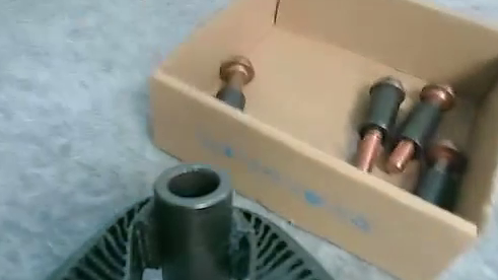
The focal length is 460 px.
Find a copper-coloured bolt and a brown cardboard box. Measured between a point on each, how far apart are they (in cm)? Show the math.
Copper-coloured bolt: pixel (437, 97), depth ≈ 27.0 cm
Brown cardboard box: pixel (319, 32), depth ≈ 32.4 cm
Difference across the image ≈ 7.6 cm
Depth difference = 32.4 − 27.0 = 5.4 cm
Distance = √(difference across the image² + depth difference²) = √(7.6² + 5.4²) = 9.3 cm
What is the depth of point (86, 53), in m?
0.306
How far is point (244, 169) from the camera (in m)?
0.220
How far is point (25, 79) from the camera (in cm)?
28.5
